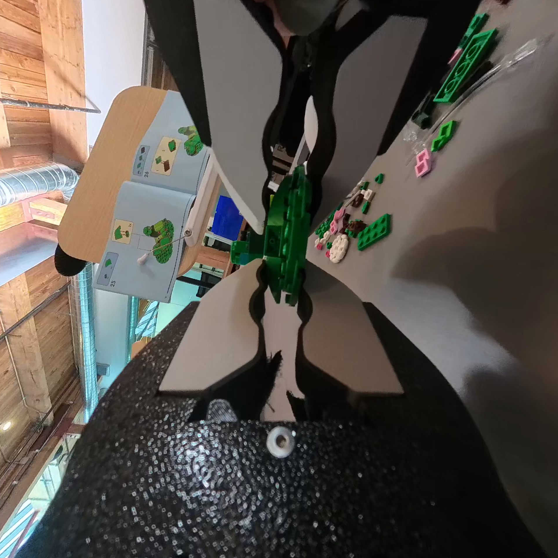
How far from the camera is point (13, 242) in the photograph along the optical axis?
7.249 feet

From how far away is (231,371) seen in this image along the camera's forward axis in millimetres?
68

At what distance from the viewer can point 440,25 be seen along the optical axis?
7.0 cm

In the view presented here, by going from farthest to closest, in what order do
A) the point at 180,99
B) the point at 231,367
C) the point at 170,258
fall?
the point at 180,99
the point at 170,258
the point at 231,367

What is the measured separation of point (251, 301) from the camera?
9.5 centimetres

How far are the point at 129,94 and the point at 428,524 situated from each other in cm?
62.8

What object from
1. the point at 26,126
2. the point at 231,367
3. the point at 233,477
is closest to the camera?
the point at 233,477

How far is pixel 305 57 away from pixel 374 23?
6.605 feet

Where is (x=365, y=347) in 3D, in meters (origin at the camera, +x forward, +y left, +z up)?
(0.076, -0.028, -0.022)

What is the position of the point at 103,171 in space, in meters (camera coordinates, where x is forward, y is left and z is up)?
(0.404, 0.302, 0.185)

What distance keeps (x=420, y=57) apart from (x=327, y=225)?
19.3 centimetres

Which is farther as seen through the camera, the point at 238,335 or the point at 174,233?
the point at 174,233

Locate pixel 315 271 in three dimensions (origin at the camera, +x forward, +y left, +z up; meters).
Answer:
(0.114, -0.018, 0.004)

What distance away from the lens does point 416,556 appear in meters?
0.037

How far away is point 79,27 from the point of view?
8.760 ft

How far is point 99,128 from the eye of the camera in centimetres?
321.9

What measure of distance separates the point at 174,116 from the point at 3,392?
5592mm

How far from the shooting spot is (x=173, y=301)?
4.940 metres

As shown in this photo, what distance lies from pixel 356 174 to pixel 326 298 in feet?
0.184

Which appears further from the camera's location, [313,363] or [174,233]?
[174,233]

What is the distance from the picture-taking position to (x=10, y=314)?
3.188m

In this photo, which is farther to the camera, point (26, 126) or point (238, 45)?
point (26, 126)
